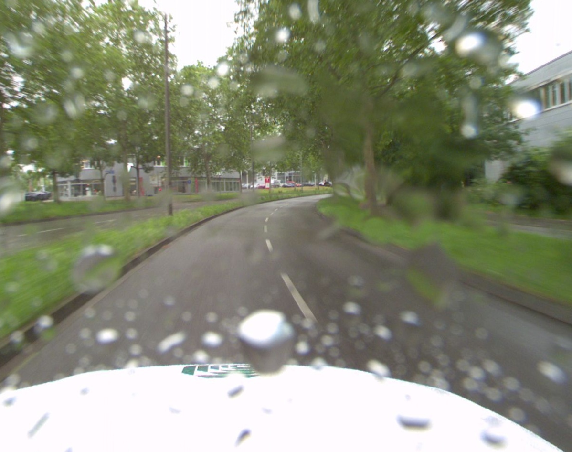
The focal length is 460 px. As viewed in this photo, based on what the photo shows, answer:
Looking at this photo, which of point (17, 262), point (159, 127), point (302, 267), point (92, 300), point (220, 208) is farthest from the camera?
point (159, 127)

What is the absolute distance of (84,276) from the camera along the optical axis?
6.75m

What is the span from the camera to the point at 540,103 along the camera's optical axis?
41542 mm

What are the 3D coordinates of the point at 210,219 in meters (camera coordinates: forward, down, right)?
(24.00, -0.37, -4.12)

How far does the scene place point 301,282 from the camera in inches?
319

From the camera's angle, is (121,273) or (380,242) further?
(380,242)

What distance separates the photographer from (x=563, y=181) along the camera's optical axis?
21.0 metres

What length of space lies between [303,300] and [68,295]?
129 inches

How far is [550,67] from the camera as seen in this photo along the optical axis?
36345 millimetres

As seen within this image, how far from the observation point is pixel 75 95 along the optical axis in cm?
2591

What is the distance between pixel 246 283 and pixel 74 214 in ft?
70.7

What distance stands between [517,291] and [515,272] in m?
0.63

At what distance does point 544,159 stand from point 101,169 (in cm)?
5169

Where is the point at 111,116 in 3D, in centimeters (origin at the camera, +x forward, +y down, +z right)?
(3653, -900, -1477)

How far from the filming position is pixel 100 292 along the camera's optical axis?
270 inches

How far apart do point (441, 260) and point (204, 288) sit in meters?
5.11

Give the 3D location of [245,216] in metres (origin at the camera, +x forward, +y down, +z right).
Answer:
(27.30, -0.55, -2.57)

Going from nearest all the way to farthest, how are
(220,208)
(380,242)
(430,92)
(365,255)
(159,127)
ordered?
(365,255) < (380,242) < (430,92) < (220,208) < (159,127)

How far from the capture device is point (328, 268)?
31.9 ft

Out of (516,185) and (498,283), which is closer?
(498,283)

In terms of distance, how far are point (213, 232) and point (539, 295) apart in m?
11.7

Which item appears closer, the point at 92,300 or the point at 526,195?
the point at 92,300

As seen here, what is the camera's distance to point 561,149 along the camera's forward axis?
761 inches
